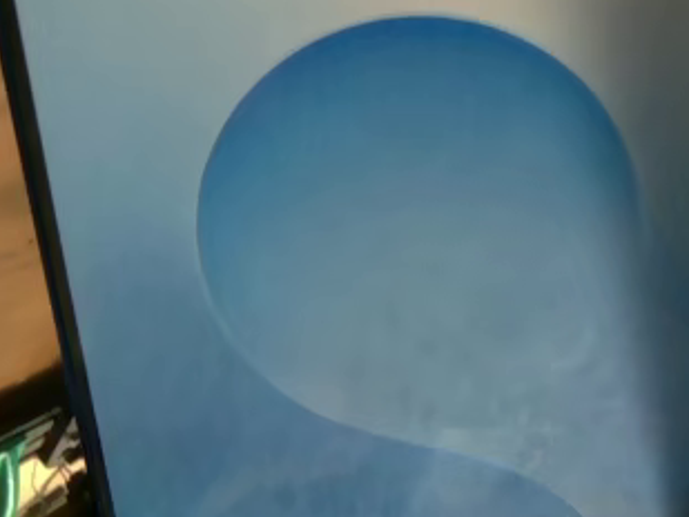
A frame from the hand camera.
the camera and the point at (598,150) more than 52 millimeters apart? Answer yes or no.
yes

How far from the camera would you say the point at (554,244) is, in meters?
0.075 meters

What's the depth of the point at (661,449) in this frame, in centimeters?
8.4 centimeters

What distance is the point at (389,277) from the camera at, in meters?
0.077 meters

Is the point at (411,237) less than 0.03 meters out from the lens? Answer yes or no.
no

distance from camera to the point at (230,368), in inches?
3.2 inches

